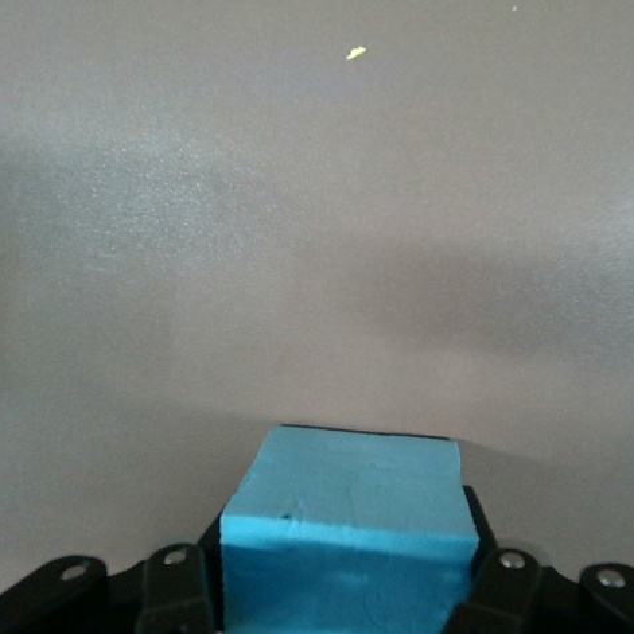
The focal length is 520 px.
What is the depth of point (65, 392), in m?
0.173
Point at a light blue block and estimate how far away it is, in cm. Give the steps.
Position in the image: (350, 537)
Opposite edges: (222, 536), (477, 536)
Span in the image = 477 − 222 = 255 px
Actual span ≈ 5.9 cm
Distance from the camera = focal length × actual span / span in the image = 520 × 5.9 / 255 = 12.0 cm
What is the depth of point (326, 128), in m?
0.160
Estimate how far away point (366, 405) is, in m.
0.174
